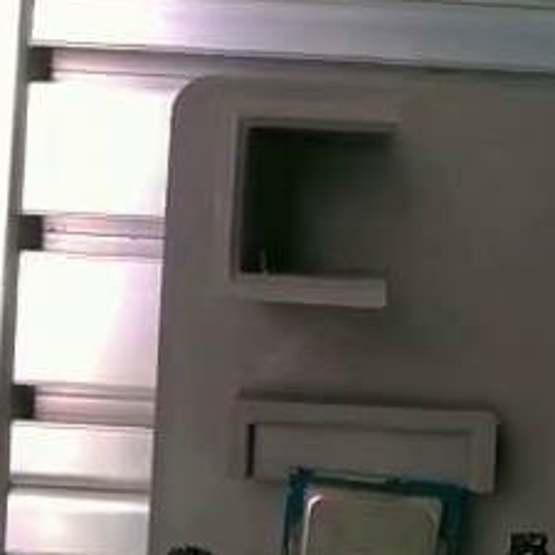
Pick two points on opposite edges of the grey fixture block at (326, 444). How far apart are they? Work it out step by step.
True size: about 5.7 cm
Edge pixels: (234, 440), (495, 452)
Apparent size = sqrt((495 - 234)^2 + (452 - 440)^2) = 261 px
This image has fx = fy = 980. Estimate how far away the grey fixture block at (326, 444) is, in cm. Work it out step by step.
Depth = focal length * true size / apparent size = 980 * 5.7 / 261 = 21.4 cm
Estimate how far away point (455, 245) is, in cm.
22.4
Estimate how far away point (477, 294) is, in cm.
22.3
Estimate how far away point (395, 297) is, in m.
0.22
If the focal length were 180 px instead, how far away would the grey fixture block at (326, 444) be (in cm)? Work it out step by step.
Depth = focal length * true size / apparent size = 180 * 5.7 / 261 = 3.9 cm
